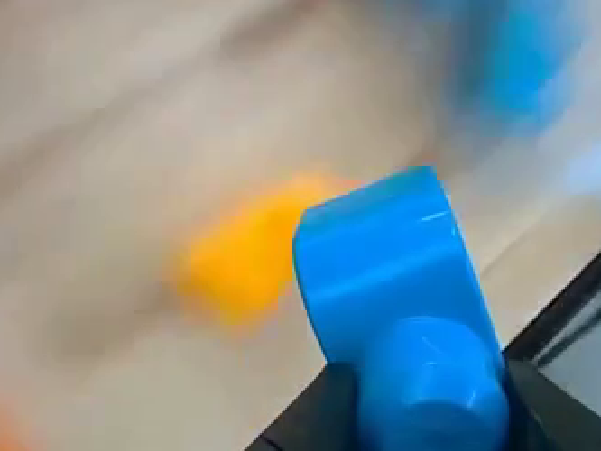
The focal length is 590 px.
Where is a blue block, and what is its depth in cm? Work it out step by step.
Pixel: (387, 278)
Opposite edges: (348, 362), (485, 312)
Apparent span = sqrt((485 - 348)**2 + (362 - 312)**2) = 146 px
Physical span ~ 2.6 cm
Distance from the camera = focal length * physical span / apparent span = 590 * 2.6 / 146 = 10.5 cm
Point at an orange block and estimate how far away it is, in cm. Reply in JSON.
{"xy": [230, 273], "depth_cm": 24.8}
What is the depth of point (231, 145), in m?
0.26
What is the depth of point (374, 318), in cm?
10.3
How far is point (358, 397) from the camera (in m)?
0.10
